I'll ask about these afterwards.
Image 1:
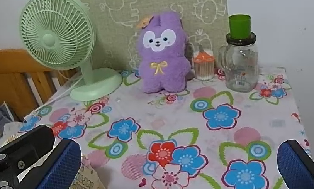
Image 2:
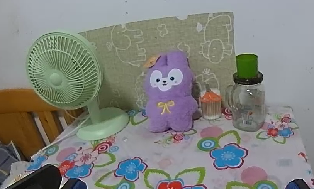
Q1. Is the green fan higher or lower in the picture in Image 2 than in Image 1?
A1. lower

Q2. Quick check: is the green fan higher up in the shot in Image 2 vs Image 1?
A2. no

